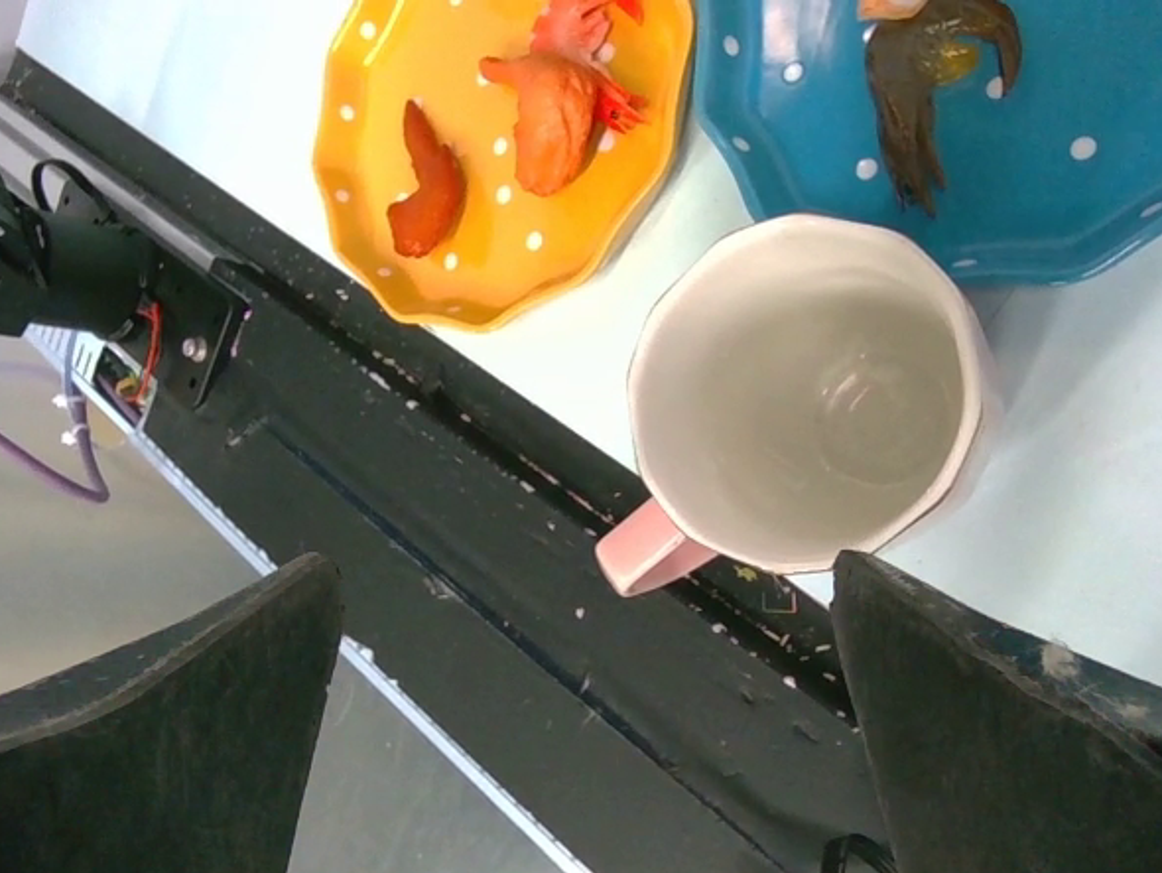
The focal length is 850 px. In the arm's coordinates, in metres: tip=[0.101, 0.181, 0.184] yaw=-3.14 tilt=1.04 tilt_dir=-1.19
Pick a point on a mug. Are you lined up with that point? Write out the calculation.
Mug: pixel (810, 373)
Where the gripper would land if it went straight down: (721, 558)
Gap right in the picture ≈ -0.005 m (as if seen from straight overhead; perspective puts the point's pixel right of the landing spot)
Gap up in the picture ≈ 0.057 m
Picture right, in the arm's axes = (cos(yaw), sin(yaw)) = (cos(-3.14), sin(-3.14)) = (-1.000, -0.002)
Picture up, in the arm's axes = (-sin(yaw), cos(yaw)) = (0.002, -1.000)
Move = gap right × picture right + gap up × picture up = -0.005 × (-1.000, -0.002) + 0.057 × (0.002, -1.000) = (0.005, -0.057) m
Goal = tip + move = (0.101, 0.181) + (0.005, -0.057) = (0.106, 0.124) m
Distance to move = √(0.005² + (-0.057)²) = 0.057 m
Lined up (within 0.02 m)? 0.057 ≥ 0.02, so no
